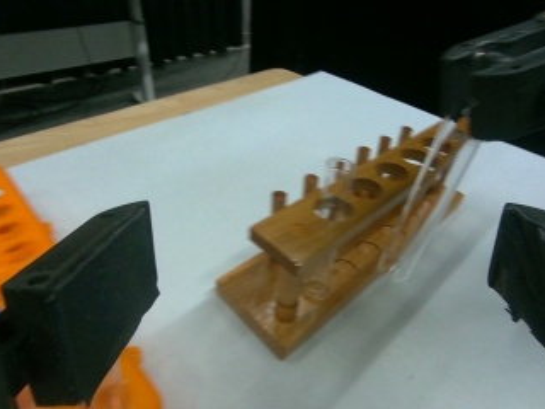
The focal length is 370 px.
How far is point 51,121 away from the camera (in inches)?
65.94

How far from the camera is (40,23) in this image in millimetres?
1701

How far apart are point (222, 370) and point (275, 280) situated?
6.5 centimetres

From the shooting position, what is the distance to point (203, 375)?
215mm

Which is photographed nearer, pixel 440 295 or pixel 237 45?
pixel 440 295

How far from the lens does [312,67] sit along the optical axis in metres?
1.338

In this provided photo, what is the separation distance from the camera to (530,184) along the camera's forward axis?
1.288 feet

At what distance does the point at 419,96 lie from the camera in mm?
1025

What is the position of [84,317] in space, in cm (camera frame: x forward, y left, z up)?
(6.5, 3.3, -2.0)

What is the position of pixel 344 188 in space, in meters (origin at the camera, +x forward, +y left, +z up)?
(0.207, -0.041, 0.009)

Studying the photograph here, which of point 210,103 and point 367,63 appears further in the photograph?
point 367,63

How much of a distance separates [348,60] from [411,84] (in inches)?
9.85

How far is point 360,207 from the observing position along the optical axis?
0.678 feet

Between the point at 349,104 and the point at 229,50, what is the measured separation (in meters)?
2.303

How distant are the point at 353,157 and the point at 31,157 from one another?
1.153ft

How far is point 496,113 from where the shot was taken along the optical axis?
0.367 ft

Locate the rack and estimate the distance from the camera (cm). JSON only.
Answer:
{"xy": [302, 225], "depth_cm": 19.2}
